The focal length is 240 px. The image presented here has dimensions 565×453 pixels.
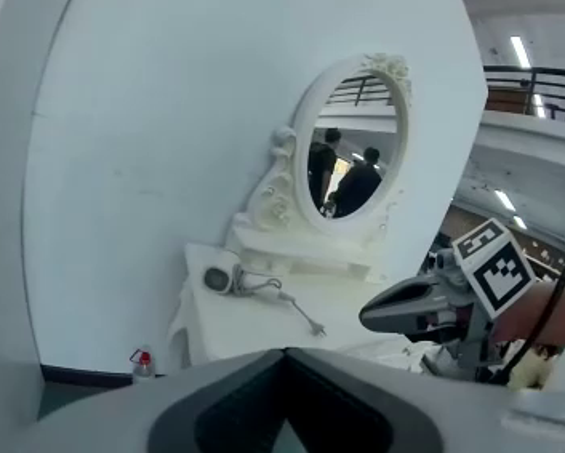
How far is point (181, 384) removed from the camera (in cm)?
7.0

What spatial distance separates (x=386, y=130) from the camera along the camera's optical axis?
0.941 m

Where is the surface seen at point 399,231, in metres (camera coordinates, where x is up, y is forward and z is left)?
(-0.022, 1.202, -0.613)

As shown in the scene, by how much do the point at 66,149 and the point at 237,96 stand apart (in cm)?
50.4

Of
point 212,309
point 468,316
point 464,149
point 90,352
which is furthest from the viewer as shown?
point 464,149

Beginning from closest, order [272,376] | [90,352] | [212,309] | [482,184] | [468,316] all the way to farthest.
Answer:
1. [272,376]
2. [468,316]
3. [212,309]
4. [90,352]
5. [482,184]

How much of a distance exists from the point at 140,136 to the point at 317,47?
620mm

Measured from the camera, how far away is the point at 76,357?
0.695 meters

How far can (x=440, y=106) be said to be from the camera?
1031mm

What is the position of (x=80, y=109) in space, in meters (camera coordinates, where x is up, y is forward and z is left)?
(0.314, 0.488, 0.525)

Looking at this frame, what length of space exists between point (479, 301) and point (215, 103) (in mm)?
729

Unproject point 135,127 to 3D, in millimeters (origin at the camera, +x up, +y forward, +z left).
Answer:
(274, 571, 397)

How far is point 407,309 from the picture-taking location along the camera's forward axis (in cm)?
24.9

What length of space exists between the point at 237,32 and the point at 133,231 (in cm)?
66.2

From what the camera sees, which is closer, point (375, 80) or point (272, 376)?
point (272, 376)

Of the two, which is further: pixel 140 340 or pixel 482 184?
pixel 482 184

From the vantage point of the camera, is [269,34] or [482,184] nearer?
[269,34]

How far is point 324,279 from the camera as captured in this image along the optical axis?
0.868 metres

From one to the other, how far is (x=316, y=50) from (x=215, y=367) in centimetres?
89.2

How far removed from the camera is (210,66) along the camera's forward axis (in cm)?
59.6

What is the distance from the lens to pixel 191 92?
0.601 meters

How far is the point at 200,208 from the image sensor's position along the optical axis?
0.732m

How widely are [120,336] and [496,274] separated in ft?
3.488
